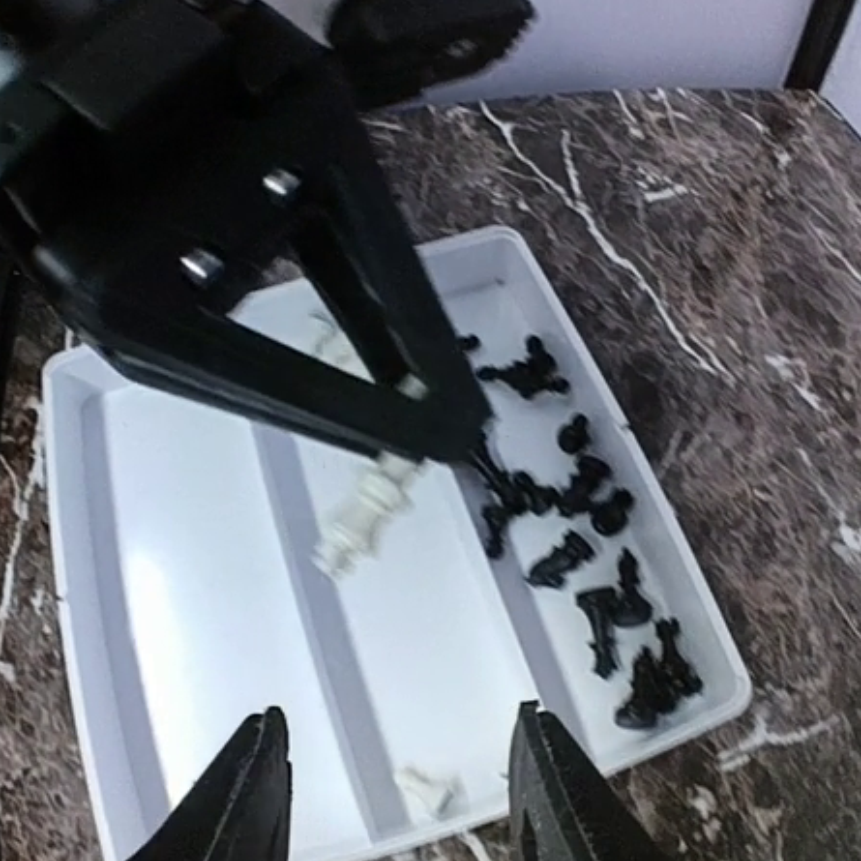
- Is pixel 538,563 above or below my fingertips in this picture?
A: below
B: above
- B
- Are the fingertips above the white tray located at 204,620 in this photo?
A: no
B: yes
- A
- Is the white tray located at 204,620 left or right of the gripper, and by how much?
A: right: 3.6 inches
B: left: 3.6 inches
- B
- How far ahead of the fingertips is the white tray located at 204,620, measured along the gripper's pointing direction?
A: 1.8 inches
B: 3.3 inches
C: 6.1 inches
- C
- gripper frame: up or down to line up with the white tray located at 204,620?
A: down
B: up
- A
